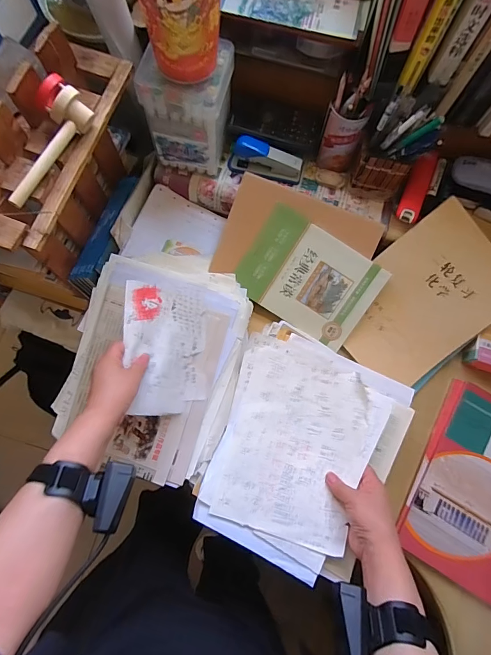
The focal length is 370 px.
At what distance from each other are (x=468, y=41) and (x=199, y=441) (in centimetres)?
65.1

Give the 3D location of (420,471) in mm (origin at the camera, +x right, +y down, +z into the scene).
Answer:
(288, 236, 612)

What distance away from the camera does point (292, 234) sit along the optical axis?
2.082 feet

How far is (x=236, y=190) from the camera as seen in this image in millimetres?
645

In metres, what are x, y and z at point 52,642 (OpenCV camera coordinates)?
(-0.154, 0.252, 0.297)

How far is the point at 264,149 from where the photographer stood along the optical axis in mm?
616

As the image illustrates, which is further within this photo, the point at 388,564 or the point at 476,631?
the point at 476,631

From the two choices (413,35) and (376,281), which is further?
(376,281)

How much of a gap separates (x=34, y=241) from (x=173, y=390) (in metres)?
0.29

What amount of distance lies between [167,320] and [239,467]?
24.1 cm

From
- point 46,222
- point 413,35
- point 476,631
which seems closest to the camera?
point 46,222

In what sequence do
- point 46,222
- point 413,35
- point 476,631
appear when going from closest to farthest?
point 46,222 < point 413,35 < point 476,631

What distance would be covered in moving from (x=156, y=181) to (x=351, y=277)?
38.1 cm

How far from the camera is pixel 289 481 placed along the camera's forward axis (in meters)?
0.53

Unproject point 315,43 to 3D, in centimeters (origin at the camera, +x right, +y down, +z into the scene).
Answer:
(10.8, -43.7, 57.2)

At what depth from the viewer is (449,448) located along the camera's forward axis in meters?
0.62

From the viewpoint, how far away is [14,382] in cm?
134.3

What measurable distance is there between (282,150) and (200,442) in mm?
501

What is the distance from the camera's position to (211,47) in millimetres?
471

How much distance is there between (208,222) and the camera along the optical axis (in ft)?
2.23

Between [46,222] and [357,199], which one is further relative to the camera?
[357,199]

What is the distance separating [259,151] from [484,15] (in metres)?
0.32

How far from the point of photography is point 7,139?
1.298 ft
